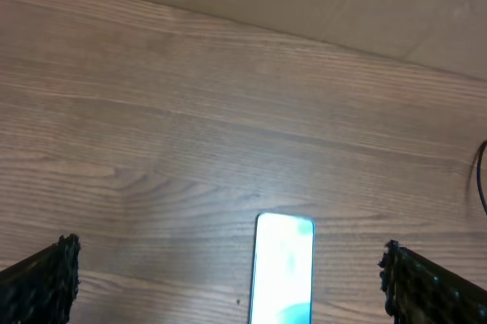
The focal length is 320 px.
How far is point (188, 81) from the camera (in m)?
0.45
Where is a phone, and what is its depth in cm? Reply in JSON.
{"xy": [283, 266], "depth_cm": 39.3}
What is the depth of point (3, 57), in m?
0.41
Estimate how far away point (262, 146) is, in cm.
44.1
